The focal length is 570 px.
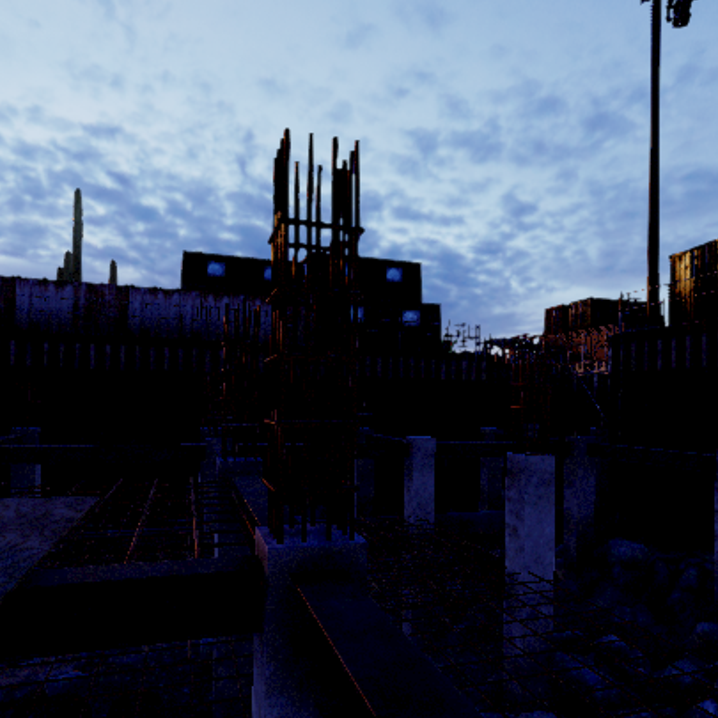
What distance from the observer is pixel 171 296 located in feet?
80.3

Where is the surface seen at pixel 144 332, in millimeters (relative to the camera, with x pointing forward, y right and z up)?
(24221, -8849, 967)

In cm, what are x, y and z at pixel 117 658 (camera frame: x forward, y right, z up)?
(1133, -486, -613)

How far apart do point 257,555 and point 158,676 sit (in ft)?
29.1

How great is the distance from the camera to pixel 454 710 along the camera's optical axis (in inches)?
69.0

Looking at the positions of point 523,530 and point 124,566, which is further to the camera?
point 523,530

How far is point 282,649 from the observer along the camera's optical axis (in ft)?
10.5

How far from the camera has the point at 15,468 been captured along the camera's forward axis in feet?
52.7

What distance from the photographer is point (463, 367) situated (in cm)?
2536

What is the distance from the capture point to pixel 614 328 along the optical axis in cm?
3419

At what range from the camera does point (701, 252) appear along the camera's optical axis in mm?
16913

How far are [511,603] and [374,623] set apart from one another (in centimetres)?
816

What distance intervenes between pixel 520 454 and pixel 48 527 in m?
7.44

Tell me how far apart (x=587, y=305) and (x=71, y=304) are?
104 feet

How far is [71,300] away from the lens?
23.4m

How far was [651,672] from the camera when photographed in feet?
33.0

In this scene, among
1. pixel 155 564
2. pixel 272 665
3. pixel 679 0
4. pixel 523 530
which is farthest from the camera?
pixel 679 0

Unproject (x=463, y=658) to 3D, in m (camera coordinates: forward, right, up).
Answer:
(11.86, 2.31, -6.60)

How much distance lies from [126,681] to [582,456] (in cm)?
1229

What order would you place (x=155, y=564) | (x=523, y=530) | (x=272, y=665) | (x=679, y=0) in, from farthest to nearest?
(x=679, y=0) → (x=523, y=530) → (x=155, y=564) → (x=272, y=665)

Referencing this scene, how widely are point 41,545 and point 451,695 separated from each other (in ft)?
9.84

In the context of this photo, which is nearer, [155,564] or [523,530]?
[155,564]
